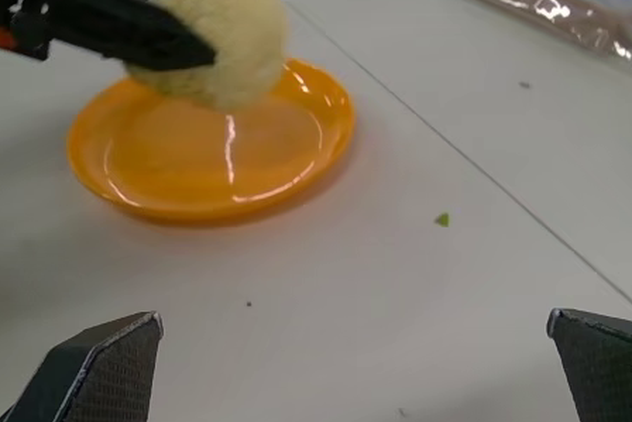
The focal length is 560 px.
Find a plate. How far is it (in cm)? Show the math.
Pixel: (169, 160)
Endpoints: (70, 162), (353, 128)
Size in pixels = √((353 - 70)² + (162 - 128)²) = 285 px
Real size ≈ 18.8 cm
Distance = focal length × real size / size in pixels = 560 × 18.8 / 285 = 36.9 cm
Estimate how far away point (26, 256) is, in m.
0.334
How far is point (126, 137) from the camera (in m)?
0.404
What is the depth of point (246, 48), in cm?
30.2
